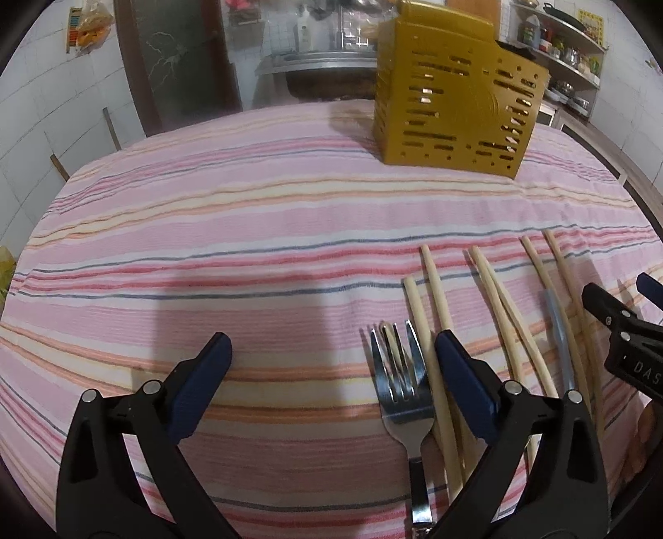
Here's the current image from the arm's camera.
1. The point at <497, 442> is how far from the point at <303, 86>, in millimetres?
1047
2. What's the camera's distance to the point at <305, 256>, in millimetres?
147
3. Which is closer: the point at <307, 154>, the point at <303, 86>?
point at <307, 154>
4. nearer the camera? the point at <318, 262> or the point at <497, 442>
point at <497, 442>
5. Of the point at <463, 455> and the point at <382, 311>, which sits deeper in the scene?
point at <382, 311>
